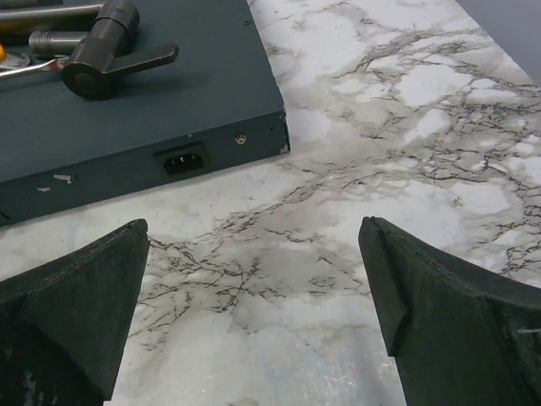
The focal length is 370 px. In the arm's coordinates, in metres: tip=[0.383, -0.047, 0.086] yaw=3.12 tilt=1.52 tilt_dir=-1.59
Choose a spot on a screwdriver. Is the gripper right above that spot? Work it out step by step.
Screwdriver: pixel (54, 65)
Going straight down, the gripper lands at: (276, 294)
Gap right in the picture ≈ -0.147 m
Gap up in the picture ≈ 0.148 m
Picture right, in the arm's axes = (cos(yaw), sin(yaw)) = (cos(3.12), sin(3.12)) = (-1.000, 0.022)
Picture up, in the arm's axes = (-sin(yaw), cos(yaw)) = (-0.022, -1.000)
Move = gap right × picture right + gap up × picture up = -0.147 × (-1.000, 0.022) + 0.148 × (-0.022, -1.000) = (0.144, -0.151) m
Goal = tip + move = (0.383, -0.047) + (0.144, -0.151) = (0.527, -0.198) m
Length of the move = √(0.144² + (-0.151)²) = 0.209 m
Lined up (within 0.02 m)? 0.209 ≥ 0.02, so no
